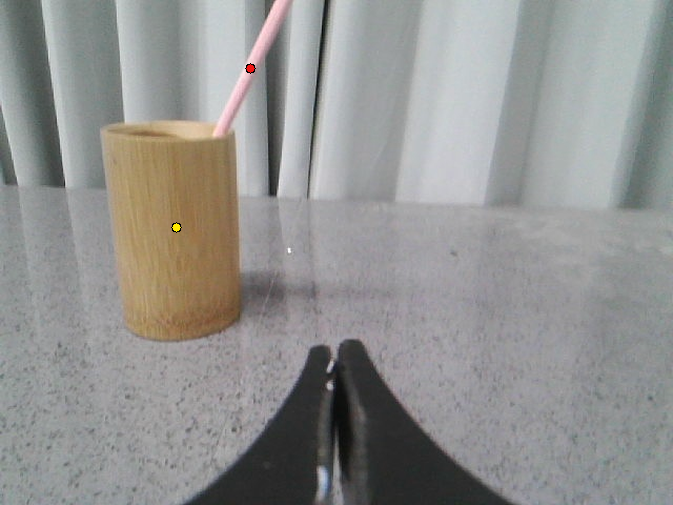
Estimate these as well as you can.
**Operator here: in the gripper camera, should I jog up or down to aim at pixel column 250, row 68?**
up

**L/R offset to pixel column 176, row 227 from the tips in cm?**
10cm left

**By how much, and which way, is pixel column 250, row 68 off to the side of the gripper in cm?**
5cm left

